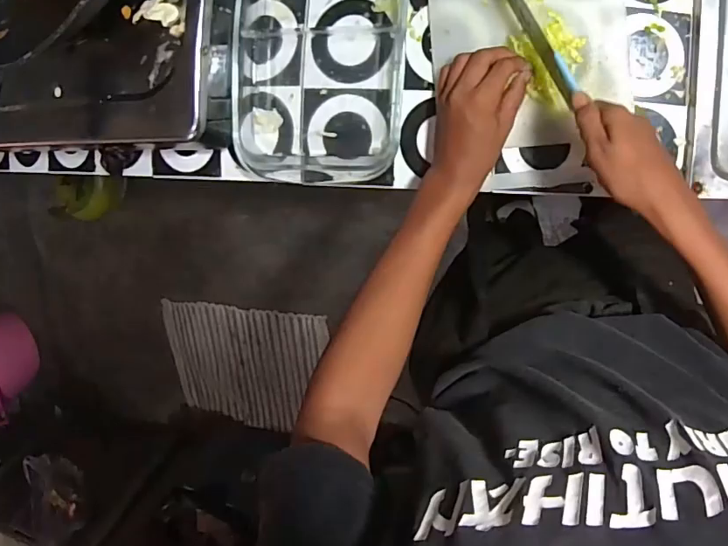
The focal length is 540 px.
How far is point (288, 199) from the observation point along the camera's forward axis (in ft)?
4.828

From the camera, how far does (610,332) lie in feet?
1.212

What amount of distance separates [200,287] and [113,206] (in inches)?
14.47

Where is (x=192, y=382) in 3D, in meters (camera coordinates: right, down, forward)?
(-0.578, 0.360, 1.685)

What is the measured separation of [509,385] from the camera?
0.361 metres

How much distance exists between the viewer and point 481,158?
18.27 inches

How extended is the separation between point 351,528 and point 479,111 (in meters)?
0.349

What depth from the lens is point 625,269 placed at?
1.673 ft

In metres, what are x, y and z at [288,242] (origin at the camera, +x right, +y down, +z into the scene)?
(-0.213, -0.080, 1.505)

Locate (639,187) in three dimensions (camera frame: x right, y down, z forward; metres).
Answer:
(0.198, -0.060, 0.349)

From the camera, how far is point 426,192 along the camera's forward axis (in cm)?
47.4

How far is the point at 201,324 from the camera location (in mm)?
1610

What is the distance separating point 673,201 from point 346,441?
294 mm

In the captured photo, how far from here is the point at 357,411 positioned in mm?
395

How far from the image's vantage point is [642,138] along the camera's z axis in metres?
0.353
